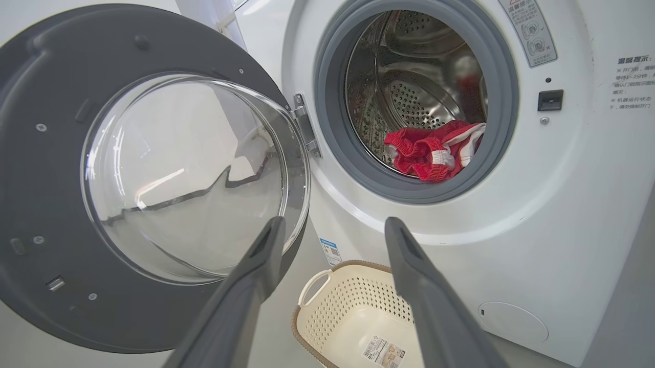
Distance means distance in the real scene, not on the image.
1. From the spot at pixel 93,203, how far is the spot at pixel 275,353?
roughly 497 millimetres
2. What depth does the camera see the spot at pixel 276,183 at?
roughly 476 millimetres
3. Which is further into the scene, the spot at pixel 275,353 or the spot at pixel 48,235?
the spot at pixel 275,353
